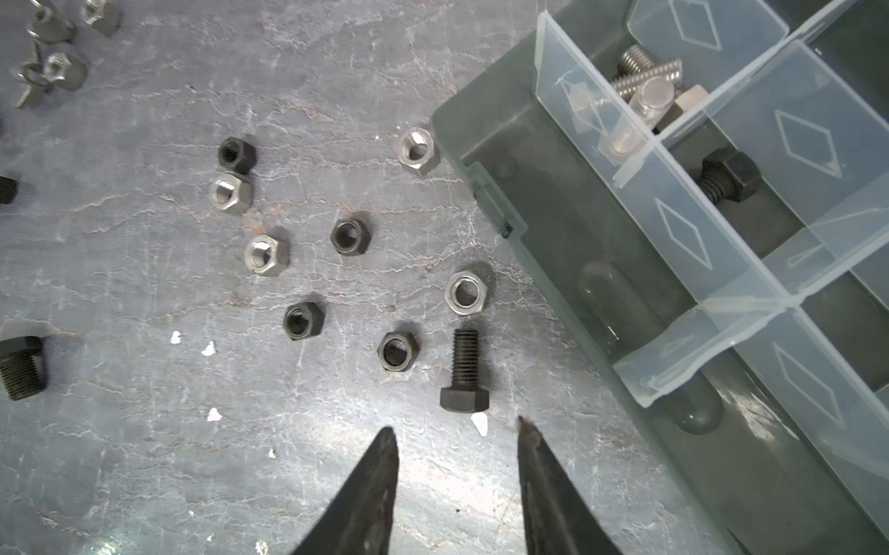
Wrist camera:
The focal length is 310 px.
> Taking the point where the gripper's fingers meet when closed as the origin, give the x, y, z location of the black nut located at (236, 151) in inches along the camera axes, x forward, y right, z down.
[5.1, -6.2, -5.0]
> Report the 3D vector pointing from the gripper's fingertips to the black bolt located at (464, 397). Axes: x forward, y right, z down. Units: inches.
[2.6, 0.2, 0.5]
